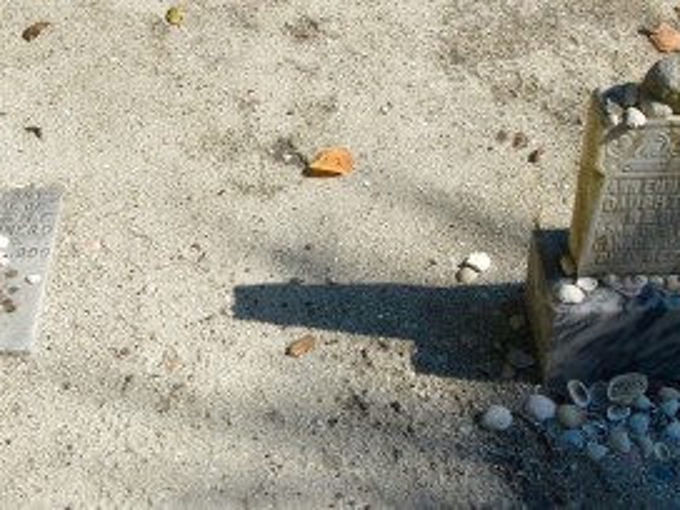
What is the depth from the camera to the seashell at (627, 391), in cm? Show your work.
Opposite edges: (605, 388), (647, 388)
Physical span across the view ≈ 11.6 cm
Span in the image = 647 - 605 = 42 px
Focal length ≈ 1080 px
Distance = focal length × physical span / span in the image = 1080 × 11.6 / 42 = 298.3 cm
